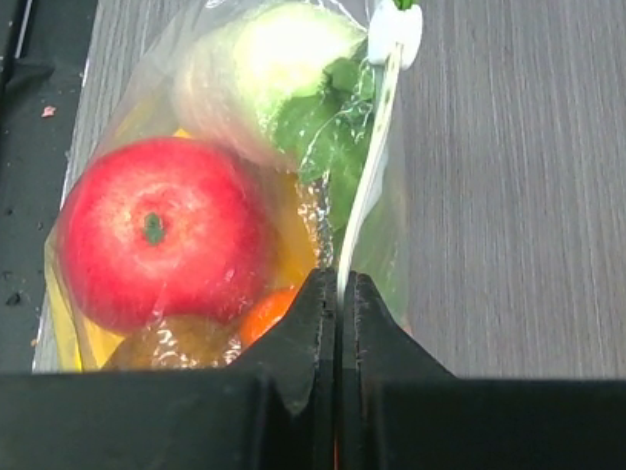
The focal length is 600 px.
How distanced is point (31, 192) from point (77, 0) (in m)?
0.123

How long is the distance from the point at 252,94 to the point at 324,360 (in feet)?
0.323

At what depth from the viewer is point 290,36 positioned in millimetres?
168

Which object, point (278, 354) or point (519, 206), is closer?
point (278, 354)

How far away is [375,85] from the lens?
147 millimetres

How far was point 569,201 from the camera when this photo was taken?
40.0 cm

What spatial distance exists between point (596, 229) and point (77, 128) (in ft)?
1.098

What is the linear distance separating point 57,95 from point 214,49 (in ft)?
0.694

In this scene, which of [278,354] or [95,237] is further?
[95,237]

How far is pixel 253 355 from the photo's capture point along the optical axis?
94 millimetres

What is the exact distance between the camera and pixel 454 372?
0.278ft

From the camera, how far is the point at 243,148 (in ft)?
0.608

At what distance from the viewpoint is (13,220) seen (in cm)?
33.7

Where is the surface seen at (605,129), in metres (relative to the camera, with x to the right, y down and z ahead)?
(0.213, -0.077, 0.421)

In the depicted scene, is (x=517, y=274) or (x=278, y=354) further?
(x=517, y=274)

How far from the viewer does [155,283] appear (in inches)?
7.67

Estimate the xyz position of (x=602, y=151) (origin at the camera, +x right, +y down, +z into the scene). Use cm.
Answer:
(20.8, -6.0, 41.6)

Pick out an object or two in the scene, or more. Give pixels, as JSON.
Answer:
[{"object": "clear dotted plastic zip-top bag", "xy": [214, 5]}]
